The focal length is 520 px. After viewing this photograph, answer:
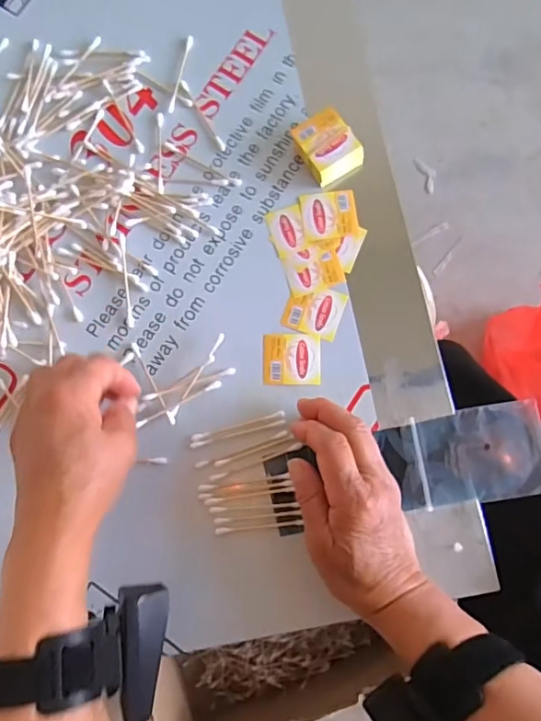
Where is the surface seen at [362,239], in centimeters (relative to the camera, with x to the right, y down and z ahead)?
(7.3, -9.6, 41.2)

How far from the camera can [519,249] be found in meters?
0.863

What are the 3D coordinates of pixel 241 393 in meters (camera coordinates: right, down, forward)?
(-0.022, 0.025, 0.398)

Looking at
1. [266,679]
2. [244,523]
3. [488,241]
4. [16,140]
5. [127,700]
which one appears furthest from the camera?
[488,241]

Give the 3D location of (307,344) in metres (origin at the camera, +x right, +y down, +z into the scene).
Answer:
(0.029, -0.012, 0.401)

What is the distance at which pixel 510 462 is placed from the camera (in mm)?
377

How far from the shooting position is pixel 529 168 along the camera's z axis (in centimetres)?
89.9

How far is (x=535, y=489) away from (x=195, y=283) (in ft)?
0.973

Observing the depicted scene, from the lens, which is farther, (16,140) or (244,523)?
(16,140)

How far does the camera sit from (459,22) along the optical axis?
94.1 centimetres

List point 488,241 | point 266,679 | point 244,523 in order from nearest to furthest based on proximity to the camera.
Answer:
1. point 244,523
2. point 266,679
3. point 488,241

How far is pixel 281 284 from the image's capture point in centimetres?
41.1

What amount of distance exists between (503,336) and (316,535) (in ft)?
1.610

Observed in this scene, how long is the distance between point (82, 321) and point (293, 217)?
0.617ft

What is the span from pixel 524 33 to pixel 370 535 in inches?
40.19

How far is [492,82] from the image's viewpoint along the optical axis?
3.071 ft

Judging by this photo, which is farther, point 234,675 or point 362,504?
point 234,675

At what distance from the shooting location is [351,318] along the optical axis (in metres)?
0.403

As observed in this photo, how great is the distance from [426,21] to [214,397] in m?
0.907

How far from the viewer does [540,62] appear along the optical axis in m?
0.938

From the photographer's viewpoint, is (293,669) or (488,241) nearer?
(293,669)

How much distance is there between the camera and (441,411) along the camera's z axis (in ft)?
1.268

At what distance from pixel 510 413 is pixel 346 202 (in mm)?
205
